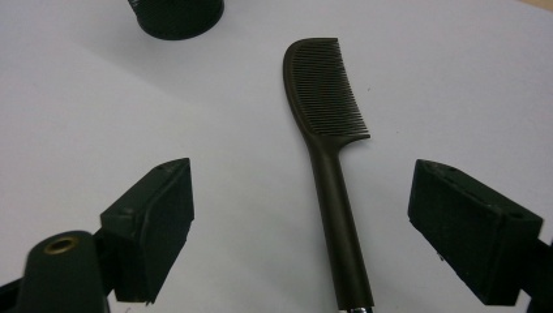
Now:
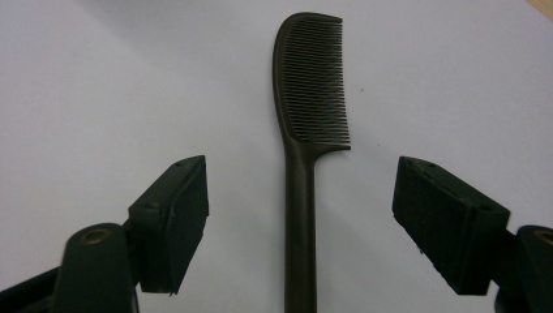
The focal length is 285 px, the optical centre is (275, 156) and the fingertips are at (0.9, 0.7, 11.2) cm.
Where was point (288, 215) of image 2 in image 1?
[322, 203]
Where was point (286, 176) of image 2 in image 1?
[313, 169]
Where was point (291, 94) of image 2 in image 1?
[304, 99]
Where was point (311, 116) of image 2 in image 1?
[326, 114]
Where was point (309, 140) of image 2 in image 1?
[329, 133]
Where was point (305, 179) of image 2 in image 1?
[331, 169]
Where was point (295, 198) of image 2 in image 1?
[325, 189]
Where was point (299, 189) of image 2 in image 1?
[328, 176]
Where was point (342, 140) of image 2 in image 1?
[360, 130]
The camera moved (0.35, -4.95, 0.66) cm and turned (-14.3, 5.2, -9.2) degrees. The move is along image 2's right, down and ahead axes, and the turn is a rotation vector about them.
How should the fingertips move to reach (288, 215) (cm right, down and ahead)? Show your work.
Same point in image 1: (322, 203)
Lens distortion: small
Without the rotation = (322, 203) rotated by (14.3, -5.2, 9.2) degrees = (293, 136)
Shift in y = 136 - 215 = -79 px
Pixels from centre = 136 - 156 = -20 px
Depth = (focal length × move down - pixels from centre × move ahead) / shift = (285 × (-4.95) - (-20) × 0.66) / (-79) = (-1410.75 - (-13.2)) / (-79) = -1397.55 / (-79) = 17.7 cm
Right of the camera = (x - centre x) × depth / focal length = (288 - 275) × 17.7 / 285 = 0.8 cm
Down from the camera = (y - centre y) × depth / focal length = (215 - 156) × 17.7 / 285 = 3.7 cm
Offset = (right, down, depth) - fingertips = (0.8, 3.7, 17.7) - (0.9, 0.7, 11.2) = (-0.1, 3.0, 6.5) cm
Between the fingers? no
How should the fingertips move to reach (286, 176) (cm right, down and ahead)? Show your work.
Same point in image 1: (313, 169)
Lens distortion: small
Without the rotation = (313, 169) rotated by (14.3, -5.2, 9.2) degrees = (291, 101)
Shift in y = 101 - 176 = -75 px
Pixels from centre = 101 - 156 = -55 px
Depth = (focal length × move down - pixels from centre × move ahead) / shift = (285 × (-4.95) - (-55) × 0.66) / (-75) = (-1410.75 - (-36.3)) / (-75) = -1374.45 / (-75) = 18.3 cm
Right of the camera = (x - centre x) × depth / focal length = (286 - 275) × 18.3 / 285 = 0.7 cm
Down from the camera = (y - centre y) × depth / focal length = (176 - 156) × 18.3 / 285 = 1.3 cm
Offset = (right, down, depth) - fingertips = (0.7, 1.3, 18.3) - (0.9, 0.7, 11.2) = (-0.2, 0.6, 7.1) cm
Between the fingers? no
